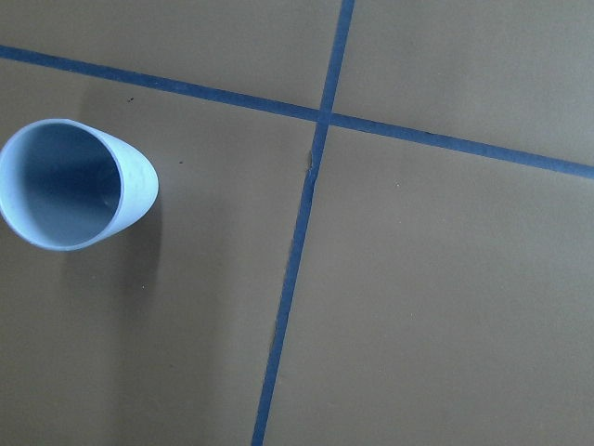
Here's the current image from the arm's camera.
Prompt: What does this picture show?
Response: It shows a light blue cup on a grey-brown surface marked with crossing dark blue lines.

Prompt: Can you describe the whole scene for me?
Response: A plain, pale blue cup sits near the left edge of a flat grey-brown surface. Dark blue lines run across the surface and cross near the top centre. The rest of the surface is bare.

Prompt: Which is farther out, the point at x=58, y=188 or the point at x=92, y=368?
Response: The point at x=92, y=368

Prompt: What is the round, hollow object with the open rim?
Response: A light blue cup

